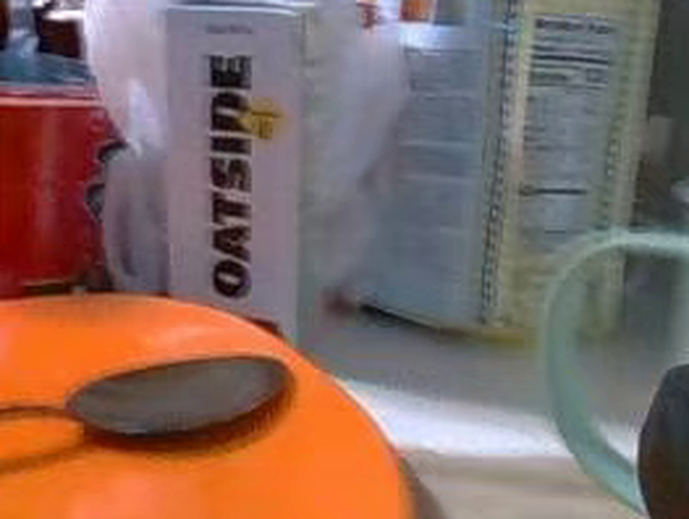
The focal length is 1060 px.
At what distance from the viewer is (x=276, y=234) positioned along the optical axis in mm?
343

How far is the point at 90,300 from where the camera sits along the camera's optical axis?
0.328 metres

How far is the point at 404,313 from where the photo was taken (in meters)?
0.393

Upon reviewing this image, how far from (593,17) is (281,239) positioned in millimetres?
131

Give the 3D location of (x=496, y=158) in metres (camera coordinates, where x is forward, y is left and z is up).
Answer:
(0.367, -0.050, 0.034)

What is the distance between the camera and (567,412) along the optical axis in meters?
0.228

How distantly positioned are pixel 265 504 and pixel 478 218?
17.9 cm

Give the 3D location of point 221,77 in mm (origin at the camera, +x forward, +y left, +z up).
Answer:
(331, 39, 57)

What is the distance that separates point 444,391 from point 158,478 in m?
0.124

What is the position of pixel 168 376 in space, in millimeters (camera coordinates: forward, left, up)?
(275, 46, -31)

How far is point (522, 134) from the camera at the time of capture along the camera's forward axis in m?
0.367

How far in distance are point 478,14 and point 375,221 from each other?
0.262 feet

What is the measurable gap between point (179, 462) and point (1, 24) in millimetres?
318

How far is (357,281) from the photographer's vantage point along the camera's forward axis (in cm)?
39.8

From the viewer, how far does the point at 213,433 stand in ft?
0.836

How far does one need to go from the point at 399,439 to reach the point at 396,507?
0.072m

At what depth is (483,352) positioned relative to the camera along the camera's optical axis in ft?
1.225

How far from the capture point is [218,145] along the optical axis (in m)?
0.337
